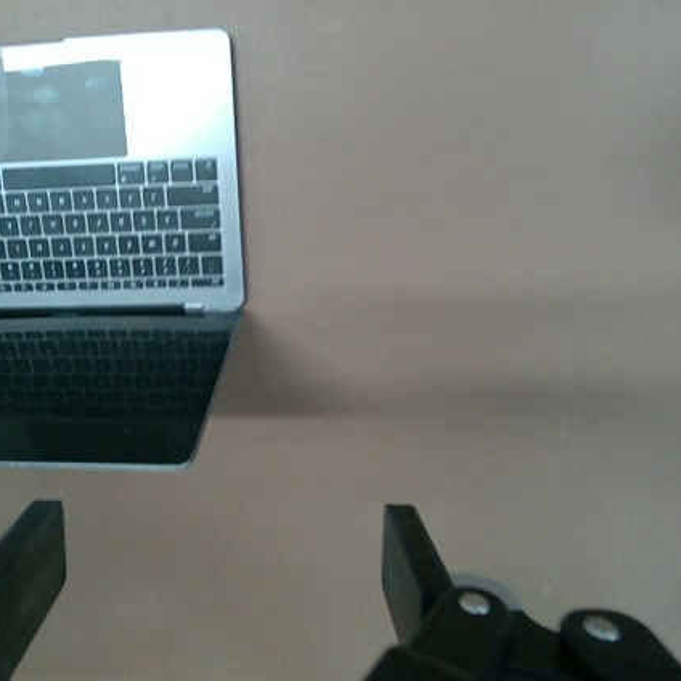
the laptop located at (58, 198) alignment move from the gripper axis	left: 0.154m and up: 0.100m
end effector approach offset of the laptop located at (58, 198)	0.348m
